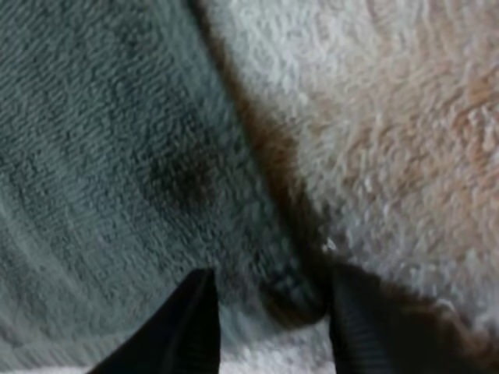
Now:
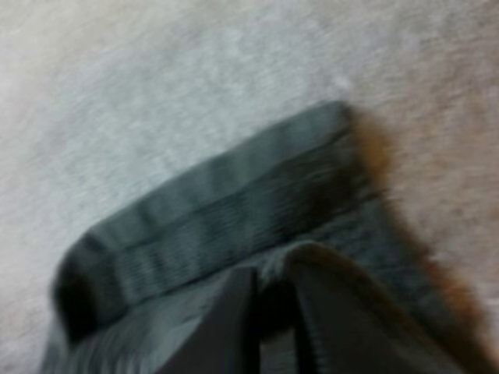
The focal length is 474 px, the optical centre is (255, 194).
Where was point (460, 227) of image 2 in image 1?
[350, 211]
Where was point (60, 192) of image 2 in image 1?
out of view
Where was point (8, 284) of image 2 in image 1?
out of view
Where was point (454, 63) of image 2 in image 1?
out of view
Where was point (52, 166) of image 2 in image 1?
out of view
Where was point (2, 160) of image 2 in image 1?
out of view
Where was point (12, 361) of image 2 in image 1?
out of view
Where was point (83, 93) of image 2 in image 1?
out of view
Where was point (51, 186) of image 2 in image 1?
out of view
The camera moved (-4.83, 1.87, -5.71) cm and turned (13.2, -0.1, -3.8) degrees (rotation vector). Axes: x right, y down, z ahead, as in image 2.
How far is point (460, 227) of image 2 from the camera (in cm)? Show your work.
Match in image 1: (350, 211)
Lens distortion: small
Corrected for the turn = (350, 211) rotated by (-13.2, 0.1, 3.8) degrees = (349, 330)
Disparity in x = 349 - 460 = -111 px
Pixels from centre = 349 - 255 = 94 px
Depth = (focal length × move right - pixels from centre × move ahead) / disparity = (474 × (-4.83) - 94 × (-5.71)) / (-111) = (-2289.42 - (-536.74)) / (-111) = -1752.68 / (-111) = 15.8 cm
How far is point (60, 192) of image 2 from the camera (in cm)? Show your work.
Match in image 1: out of view, so can't triangulate
Depth ≈ 26.0 cm
